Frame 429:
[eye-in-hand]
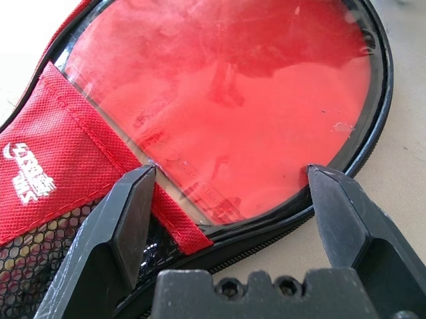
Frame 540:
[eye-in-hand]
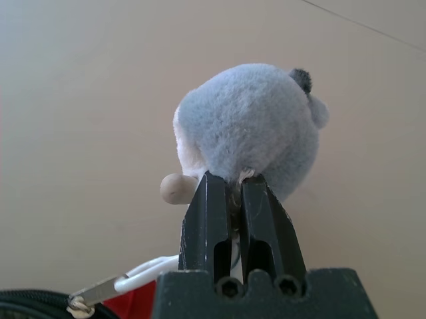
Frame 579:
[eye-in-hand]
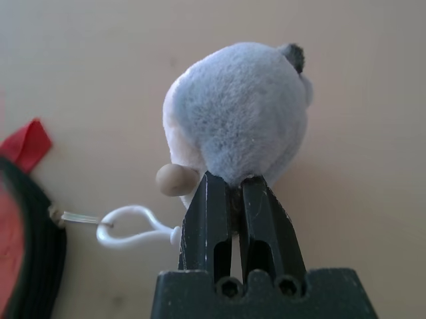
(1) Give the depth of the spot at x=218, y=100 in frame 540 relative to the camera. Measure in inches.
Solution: The distance from the camera to the spot at x=218, y=100 in frame 540 is 4.3 in.
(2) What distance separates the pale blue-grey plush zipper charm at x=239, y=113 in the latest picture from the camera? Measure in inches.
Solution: The camera is separated from the pale blue-grey plush zipper charm at x=239, y=113 in the latest picture by 3.9 in.
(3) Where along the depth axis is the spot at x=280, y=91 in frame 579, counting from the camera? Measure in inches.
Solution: The camera sees the spot at x=280, y=91 in frame 579 at a depth of 3.9 in.
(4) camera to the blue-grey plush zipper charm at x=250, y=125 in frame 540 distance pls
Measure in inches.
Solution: In camera coordinates, the blue-grey plush zipper charm at x=250, y=125 in frame 540 has a depth of 4.1 in.
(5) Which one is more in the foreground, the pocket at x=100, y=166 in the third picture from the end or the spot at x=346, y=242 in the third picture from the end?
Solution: Of the pocket at x=100, y=166 in the third picture from the end and the spot at x=346, y=242 in the third picture from the end, the shallower in depth is the spot at x=346, y=242 in the third picture from the end.
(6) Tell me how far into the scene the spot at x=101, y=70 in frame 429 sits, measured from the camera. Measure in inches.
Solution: The distance between the lens and the spot at x=101, y=70 in frame 429 is 5.9 in.
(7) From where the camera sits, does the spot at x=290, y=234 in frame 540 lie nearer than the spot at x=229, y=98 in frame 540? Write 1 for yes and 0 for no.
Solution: 1
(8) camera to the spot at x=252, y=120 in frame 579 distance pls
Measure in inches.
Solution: The spot at x=252, y=120 in frame 579 is at a depth of 3.8 in.
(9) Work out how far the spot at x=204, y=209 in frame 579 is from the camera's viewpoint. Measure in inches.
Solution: The image puts the spot at x=204, y=209 in frame 579 at a depth of 3.5 in.
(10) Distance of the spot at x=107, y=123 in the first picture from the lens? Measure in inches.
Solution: Judging by eye, the spot at x=107, y=123 in the first picture is 5.4 in from the camera.
